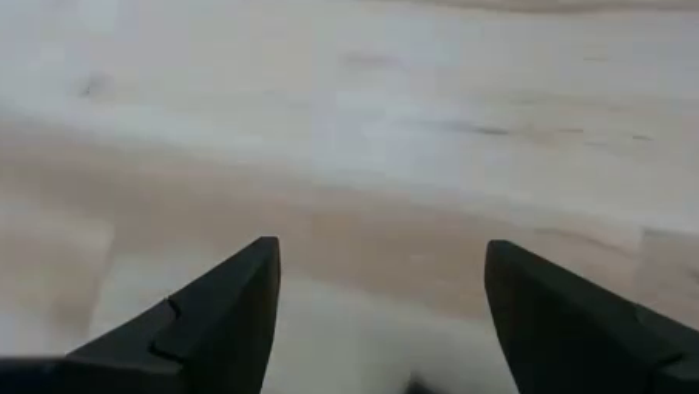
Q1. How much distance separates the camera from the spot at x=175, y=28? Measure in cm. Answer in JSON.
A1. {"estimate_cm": 20.7}

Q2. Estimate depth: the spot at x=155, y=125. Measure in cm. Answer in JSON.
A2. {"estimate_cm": 20.4}

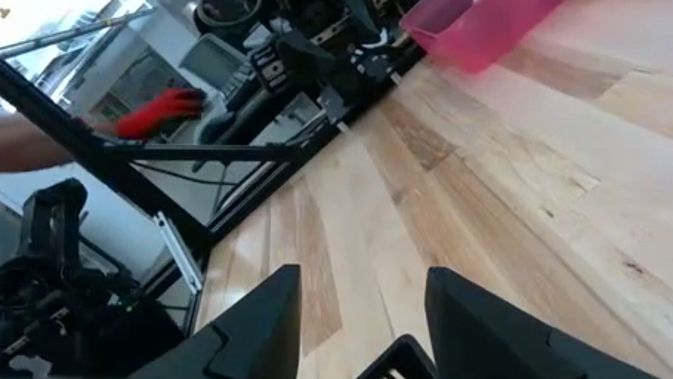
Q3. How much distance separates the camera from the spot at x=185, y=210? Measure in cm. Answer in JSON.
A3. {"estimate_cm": 79.5}

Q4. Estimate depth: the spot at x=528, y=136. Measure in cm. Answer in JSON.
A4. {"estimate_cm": 40.6}

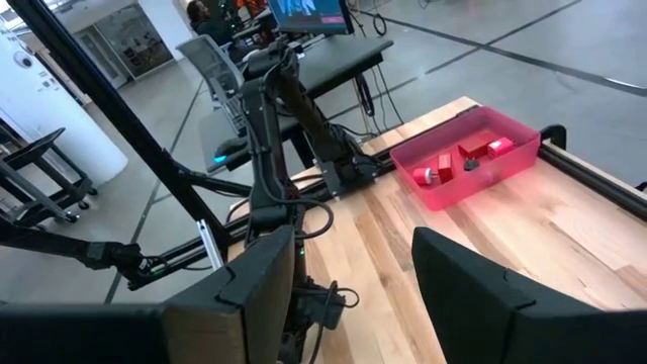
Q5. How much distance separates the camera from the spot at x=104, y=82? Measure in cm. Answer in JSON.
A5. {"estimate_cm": 59.5}

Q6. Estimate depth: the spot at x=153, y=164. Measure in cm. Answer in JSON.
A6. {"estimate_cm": 68.3}

